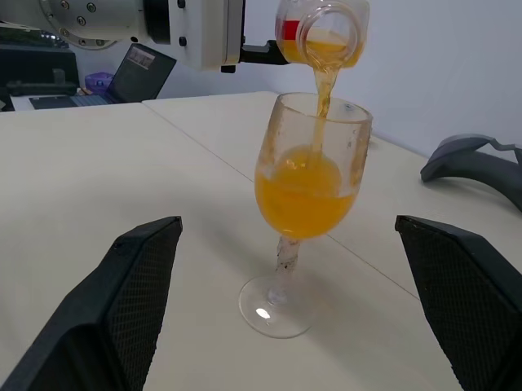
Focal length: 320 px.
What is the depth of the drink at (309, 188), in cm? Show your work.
Actual size ≈ 5.7 cm
Endpoints: (264, 218), (338, 169)
Size in pixels = √((338 − 264)² + (218 − 169)²) = 89 px
Distance = focal length × actual size ÷ size in pixels = 320 × 5.7 ÷ 89 = 20.5 cm
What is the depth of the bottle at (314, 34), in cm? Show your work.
Actual size ≈ 5.7 cm
Endpoints: (276, 34), (365, 34)
Size in pixels = 365 − 276 = 89 px
Distance = focal length × actual size ÷ size in pixels = 320 × 5.7 ÷ 89 = 20.5 cm
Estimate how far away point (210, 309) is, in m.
0.262
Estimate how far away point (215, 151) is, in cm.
52.9
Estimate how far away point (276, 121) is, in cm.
19.3
